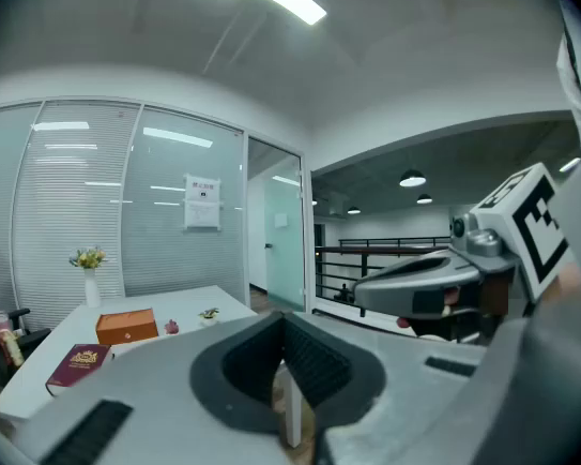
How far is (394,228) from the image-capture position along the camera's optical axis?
125.70 inches

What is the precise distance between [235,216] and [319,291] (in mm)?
1819

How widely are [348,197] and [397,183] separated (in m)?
1.19

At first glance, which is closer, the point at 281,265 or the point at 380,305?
the point at 380,305

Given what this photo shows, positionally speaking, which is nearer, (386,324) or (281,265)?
(386,324)

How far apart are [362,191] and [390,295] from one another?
4087 millimetres

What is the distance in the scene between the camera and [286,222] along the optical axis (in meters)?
2.54

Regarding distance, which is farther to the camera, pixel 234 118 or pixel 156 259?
pixel 234 118

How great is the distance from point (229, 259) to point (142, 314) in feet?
3.36

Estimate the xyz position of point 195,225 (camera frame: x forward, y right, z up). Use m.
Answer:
(1.297, -0.840, 0.062)

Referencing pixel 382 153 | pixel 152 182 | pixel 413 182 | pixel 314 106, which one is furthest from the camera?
pixel 413 182

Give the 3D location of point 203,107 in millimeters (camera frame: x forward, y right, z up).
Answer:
(1326, -904, 1329)

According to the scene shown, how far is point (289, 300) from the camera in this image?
2.48 metres

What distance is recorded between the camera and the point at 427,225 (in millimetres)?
2723

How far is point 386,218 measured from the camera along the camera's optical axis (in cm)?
331.2

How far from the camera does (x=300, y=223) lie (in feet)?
7.62

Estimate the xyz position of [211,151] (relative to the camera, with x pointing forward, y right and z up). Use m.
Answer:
(1.404, -0.780, 0.808)

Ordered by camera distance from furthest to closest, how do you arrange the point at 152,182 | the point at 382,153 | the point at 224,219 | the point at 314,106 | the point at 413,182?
the point at 413,182 > the point at 314,106 > the point at 382,153 > the point at 224,219 > the point at 152,182

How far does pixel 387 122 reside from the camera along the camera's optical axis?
1546 mm

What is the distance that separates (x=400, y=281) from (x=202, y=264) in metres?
1.52

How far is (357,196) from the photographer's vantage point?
3.78 metres

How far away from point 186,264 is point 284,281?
1.64 metres

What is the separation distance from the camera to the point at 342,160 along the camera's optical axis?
2.05 m
